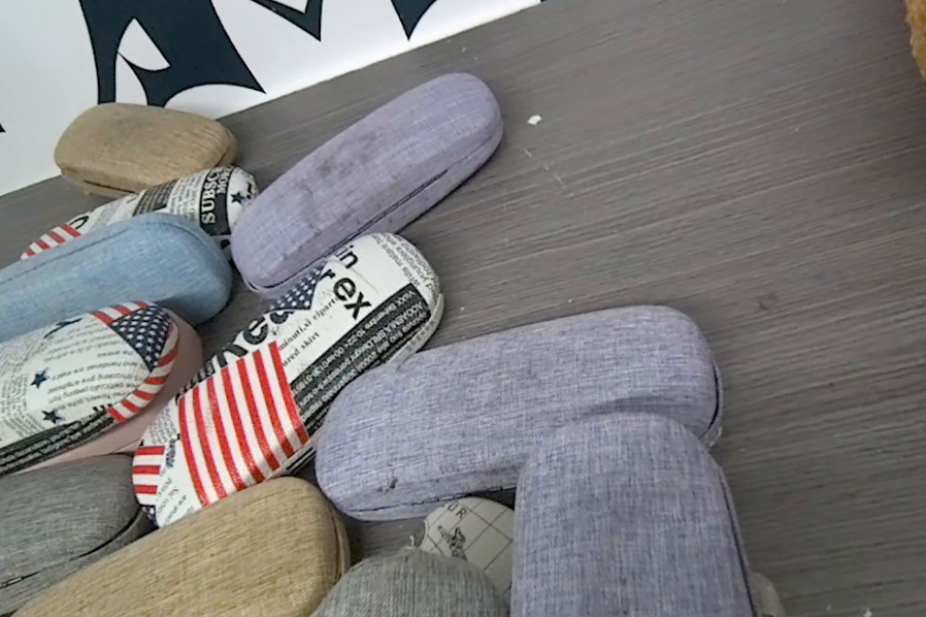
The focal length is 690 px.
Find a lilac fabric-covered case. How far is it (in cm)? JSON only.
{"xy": [370, 181], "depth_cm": 34.5}
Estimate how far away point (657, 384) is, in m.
0.237
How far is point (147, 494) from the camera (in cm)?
29.5
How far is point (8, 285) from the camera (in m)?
0.360
